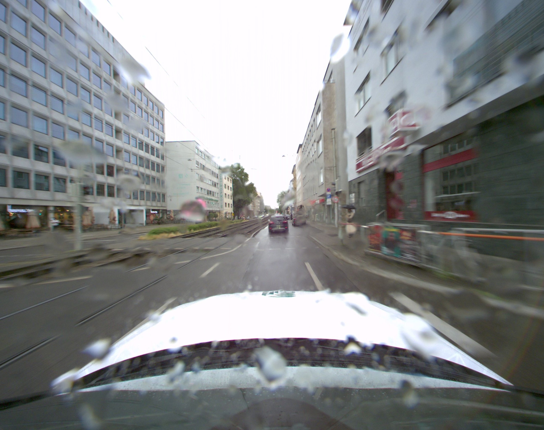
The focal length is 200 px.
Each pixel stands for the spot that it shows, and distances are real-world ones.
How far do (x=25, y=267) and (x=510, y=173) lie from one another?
568 inches

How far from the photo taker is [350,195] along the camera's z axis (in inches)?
658

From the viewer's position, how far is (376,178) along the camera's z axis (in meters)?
12.3

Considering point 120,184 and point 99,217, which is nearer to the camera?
point 99,217

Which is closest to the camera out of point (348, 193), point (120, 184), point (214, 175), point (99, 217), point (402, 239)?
point (402, 239)

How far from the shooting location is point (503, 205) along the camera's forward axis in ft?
17.7

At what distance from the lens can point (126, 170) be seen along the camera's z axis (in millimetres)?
36799

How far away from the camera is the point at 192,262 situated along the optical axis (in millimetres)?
6386

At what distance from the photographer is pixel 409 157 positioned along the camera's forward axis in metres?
9.19

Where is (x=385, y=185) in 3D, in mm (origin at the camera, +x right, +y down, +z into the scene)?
(6535, -1638, 12136)

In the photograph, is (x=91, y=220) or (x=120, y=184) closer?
(x=91, y=220)

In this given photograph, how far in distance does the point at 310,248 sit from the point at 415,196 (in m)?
5.11

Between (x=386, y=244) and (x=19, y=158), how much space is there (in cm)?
3479

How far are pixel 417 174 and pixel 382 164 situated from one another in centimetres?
312

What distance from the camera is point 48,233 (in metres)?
22.7

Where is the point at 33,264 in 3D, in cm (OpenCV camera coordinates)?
(-807, 168, 678)

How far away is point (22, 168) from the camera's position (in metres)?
21.7

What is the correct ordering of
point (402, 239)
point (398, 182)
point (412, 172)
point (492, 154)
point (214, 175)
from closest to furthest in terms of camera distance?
point (402, 239) → point (492, 154) → point (412, 172) → point (398, 182) → point (214, 175)

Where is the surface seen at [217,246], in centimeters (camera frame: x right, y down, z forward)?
(-275, 152, 966)

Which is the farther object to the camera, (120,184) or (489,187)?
(120,184)

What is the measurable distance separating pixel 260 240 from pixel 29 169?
28639mm

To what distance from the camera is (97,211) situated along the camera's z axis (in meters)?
29.9

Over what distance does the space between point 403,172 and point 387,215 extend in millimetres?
3250
